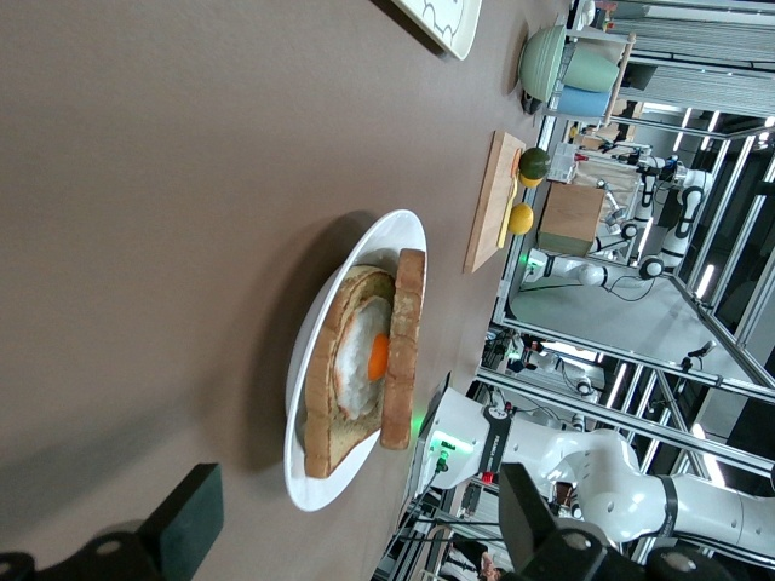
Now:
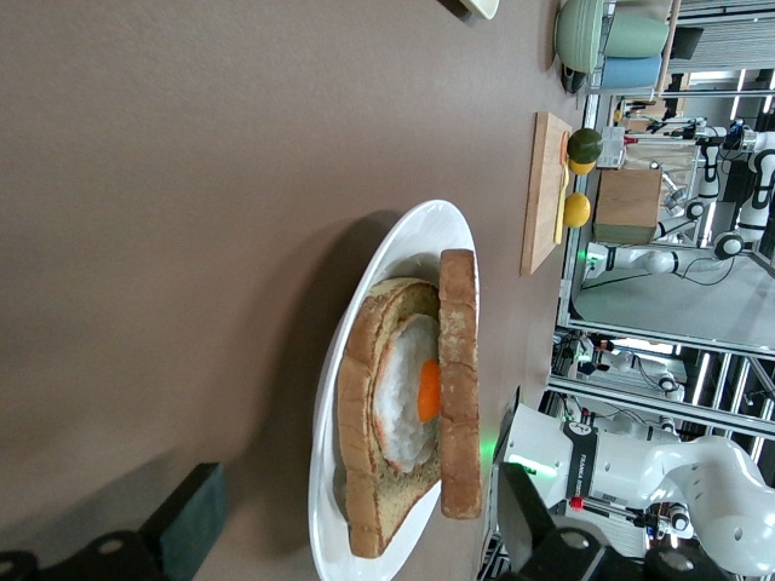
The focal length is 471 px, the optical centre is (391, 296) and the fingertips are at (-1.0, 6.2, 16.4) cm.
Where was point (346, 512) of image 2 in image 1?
[304, 443]
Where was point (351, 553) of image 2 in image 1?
[305, 474]
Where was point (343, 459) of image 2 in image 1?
[306, 403]
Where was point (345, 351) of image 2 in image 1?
[319, 319]
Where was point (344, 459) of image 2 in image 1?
[307, 402]
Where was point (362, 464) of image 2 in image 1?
[321, 406]
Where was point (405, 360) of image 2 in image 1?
[363, 330]
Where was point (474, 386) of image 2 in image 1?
[414, 355]
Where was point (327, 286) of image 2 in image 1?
[311, 268]
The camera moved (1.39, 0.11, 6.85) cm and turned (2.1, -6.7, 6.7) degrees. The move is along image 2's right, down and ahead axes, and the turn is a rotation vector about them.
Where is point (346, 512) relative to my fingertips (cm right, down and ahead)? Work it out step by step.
In image 1: (304, 443)
Lens distortion: small
Without the rotation = (304, 443) rotated by (-2.1, 6.7, -6.7) degrees = (378, 466)
Disparity in y = 466 - 512 = -46 px
Pixels from centre = 466 - 296 = 170 px
Depth = (focal length · move down - pixels from centre · move ahead) / disparity = (471 · 0.11 - 170 · 6.85) / (-46) = (51.81 - 1164.5) / (-46) = -1112.69 / (-46) = 24.2 cm
Right of the camera = (x - centre x) · depth / focal length = (346 - 391) · 24.2 / 471 = -2.3 cm
Down from the camera = (y - centre y) · depth / focal length = (512 - 296) · 24.2 / 471 = 11.1 cm
From the fingertips = (right, down, depth) - fingertips = (-2.3, 11.1, 24.2) - (-1.0, 6.2, 16.4) = (-1.3, 4.9, 7.8) cm
Between the fingers? no
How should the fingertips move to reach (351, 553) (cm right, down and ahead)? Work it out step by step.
In image 1: (305, 474)
Lens distortion: small
Without the rotation = (305, 474) rotated by (-2.1, 6.7, -6.7) degrees = (382, 497)
Disparity in y = 497 - 553 = -56 px
Pixels from centre = 497 - 296 = 201 px
Depth = (focal length · move down - pixels from centre · move ahead) / disparity = (471 · 0.11 - 201 · 6.85) / (-56) = (51.81 - 1376.85) / (-56) = -1325.04 / (-56) = 23.7 cm
Right of the camera ≈ -2.0 cm
Down from the camera ≈ 13.1 cm
From the fingertips = (right, down, depth) - fingertips = (-2.0, 13.1, 23.7) - (-1.0, 6.2, 16.4) = (-1.0, 6.9, 7.3) cm
Between the fingers? no
